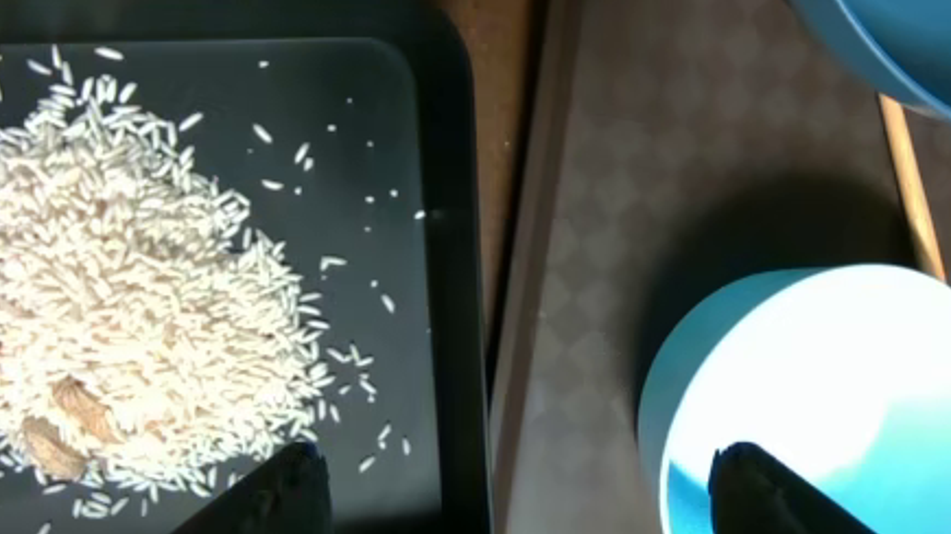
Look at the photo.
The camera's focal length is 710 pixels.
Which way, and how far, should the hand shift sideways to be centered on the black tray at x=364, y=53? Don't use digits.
left forty-four millimetres
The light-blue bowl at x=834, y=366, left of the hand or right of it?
right
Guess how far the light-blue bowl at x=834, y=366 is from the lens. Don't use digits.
two hundred fifty-two millimetres
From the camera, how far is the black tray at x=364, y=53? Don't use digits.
two hundred four millimetres
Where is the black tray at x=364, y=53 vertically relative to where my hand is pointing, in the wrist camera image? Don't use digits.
up twenty-eight millimetres
